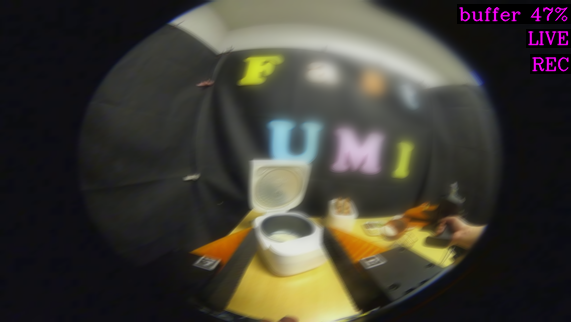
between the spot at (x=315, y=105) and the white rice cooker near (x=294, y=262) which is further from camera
The spot at (x=315, y=105).
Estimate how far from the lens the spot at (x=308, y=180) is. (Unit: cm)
Approximately 88.5 centimetres.
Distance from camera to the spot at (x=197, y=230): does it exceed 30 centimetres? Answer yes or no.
Yes.
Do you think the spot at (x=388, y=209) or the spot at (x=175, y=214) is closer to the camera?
The spot at (x=175, y=214).
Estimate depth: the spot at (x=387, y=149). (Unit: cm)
Approximately 82.4 centimetres.
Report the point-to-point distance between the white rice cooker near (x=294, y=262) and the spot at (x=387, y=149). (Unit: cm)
Approximately 96.1 centimetres.
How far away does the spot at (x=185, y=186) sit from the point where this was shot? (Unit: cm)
Approximately 74.8 centimetres.
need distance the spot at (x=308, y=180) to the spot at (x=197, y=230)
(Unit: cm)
Approximately 91.6 centimetres.
